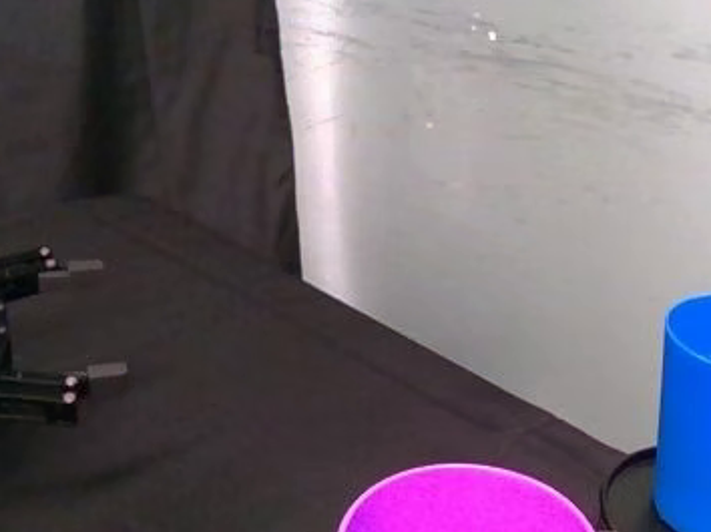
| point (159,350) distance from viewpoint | 599 millimeters |
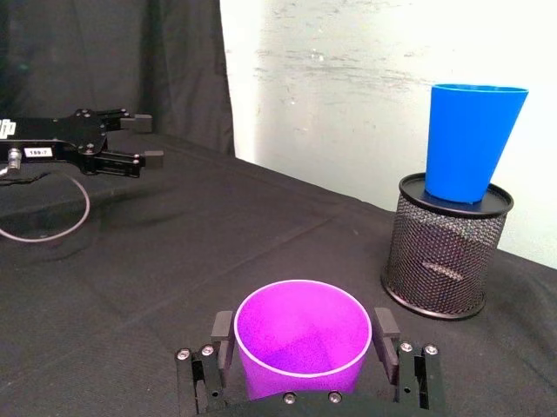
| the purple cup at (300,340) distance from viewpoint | 172 millimeters |
